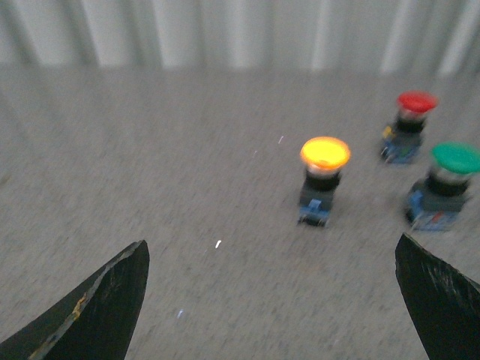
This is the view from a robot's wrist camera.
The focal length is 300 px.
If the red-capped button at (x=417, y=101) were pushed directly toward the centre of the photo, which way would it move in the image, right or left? left
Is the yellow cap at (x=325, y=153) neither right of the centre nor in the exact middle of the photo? no
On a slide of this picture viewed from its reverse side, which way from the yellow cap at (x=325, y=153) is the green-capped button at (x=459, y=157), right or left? left
